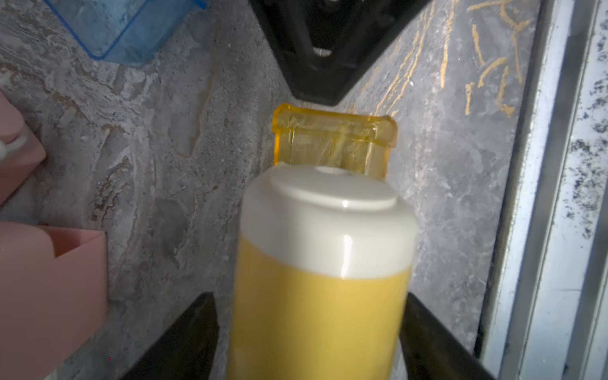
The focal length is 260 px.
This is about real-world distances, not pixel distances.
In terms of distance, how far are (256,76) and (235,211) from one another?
6.8 centimetres

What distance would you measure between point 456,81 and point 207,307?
140 millimetres

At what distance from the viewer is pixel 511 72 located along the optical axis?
0.120 metres

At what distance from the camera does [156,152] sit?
0.472 ft

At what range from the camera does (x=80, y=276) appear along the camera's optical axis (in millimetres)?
142

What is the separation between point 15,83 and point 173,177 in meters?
0.101

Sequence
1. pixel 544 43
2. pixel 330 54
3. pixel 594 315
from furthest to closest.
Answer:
1. pixel 594 315
2. pixel 544 43
3. pixel 330 54

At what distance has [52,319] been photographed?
0.429 feet

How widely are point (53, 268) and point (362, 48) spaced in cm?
15.8

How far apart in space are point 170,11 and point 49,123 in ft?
0.313

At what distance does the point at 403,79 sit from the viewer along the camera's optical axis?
0.124 metres

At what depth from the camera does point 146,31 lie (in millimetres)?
116

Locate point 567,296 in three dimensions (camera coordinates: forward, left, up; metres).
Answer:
(0.138, -0.133, -0.050)

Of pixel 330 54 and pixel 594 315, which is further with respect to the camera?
pixel 594 315

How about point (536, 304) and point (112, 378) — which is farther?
point (112, 378)

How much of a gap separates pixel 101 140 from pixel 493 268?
21.9 centimetres

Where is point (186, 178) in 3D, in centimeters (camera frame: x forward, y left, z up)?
(14.5, 6.4, 0.6)

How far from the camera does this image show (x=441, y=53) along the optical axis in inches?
4.75

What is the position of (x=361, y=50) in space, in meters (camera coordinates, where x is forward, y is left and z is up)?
(0.072, -0.017, 0.038)

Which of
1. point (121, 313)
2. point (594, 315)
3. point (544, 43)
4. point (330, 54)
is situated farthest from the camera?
point (121, 313)

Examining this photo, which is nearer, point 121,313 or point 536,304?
point 536,304

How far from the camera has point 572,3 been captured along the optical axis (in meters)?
0.111

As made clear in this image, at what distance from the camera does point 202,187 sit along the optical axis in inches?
5.73
